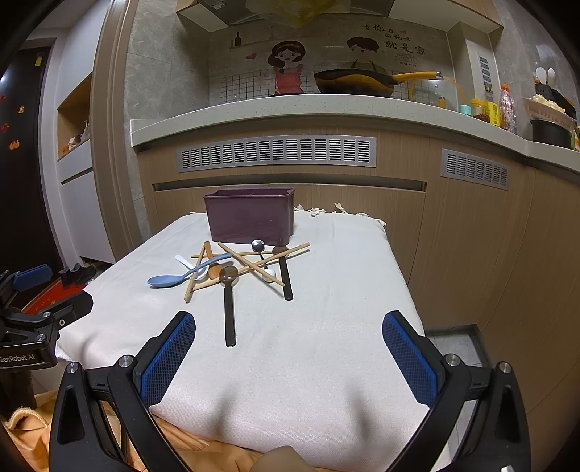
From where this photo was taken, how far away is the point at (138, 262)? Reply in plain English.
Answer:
The point at (138, 262) appears at a camera distance of 0.400 m.
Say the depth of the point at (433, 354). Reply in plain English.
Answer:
The point at (433, 354) is at a depth of 0.066 m.
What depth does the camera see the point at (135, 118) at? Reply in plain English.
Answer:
The point at (135, 118) is at a depth of 0.563 m.
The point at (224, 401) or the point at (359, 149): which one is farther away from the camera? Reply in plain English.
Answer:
Given the point at (224, 401) and the point at (359, 149), the farther one from the lens is the point at (359, 149).
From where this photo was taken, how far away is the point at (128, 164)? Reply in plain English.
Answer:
The photo places the point at (128, 164) at a depth of 0.593 m.
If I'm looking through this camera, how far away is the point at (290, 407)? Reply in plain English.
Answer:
The camera is separated from the point at (290, 407) by 0.160 m.
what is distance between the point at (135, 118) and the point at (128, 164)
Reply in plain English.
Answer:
The Euclidean distance from the point at (135, 118) to the point at (128, 164) measures 0.176 m.
